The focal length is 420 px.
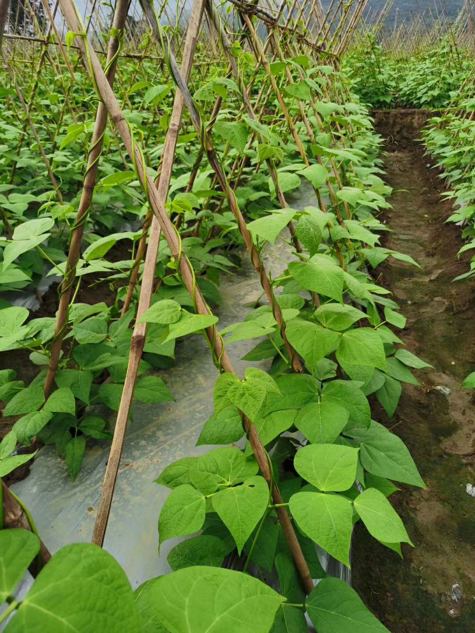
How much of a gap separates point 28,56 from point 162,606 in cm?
923

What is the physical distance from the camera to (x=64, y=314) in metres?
1.26

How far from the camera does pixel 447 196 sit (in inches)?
173

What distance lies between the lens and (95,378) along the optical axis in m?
1.77

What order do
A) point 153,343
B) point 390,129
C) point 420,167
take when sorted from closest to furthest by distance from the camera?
point 153,343 < point 420,167 < point 390,129

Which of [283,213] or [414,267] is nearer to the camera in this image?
[283,213]

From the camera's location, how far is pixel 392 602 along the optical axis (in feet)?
4.56

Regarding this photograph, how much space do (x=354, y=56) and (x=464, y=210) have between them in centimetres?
896

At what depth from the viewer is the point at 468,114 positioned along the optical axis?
17.8ft

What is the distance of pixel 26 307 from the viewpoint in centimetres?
246

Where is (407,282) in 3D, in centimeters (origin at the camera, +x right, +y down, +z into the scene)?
(131, -26, 321)

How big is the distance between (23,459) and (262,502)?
42 centimetres

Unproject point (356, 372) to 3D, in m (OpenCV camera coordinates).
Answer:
(0.36, 0.17, 1.28)

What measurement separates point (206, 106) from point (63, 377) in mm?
1140

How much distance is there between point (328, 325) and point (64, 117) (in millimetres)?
3800

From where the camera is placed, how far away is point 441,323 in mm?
2717

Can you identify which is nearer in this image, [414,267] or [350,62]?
[414,267]

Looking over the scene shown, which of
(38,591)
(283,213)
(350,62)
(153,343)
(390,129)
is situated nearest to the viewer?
(38,591)

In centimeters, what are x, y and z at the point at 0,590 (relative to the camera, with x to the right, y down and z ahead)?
(-20, 23, 35)

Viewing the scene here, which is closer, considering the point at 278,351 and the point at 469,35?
the point at 278,351

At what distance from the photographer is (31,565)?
1.62 ft

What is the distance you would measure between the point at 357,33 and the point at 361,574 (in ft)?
46.3

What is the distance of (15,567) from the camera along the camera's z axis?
1.25ft
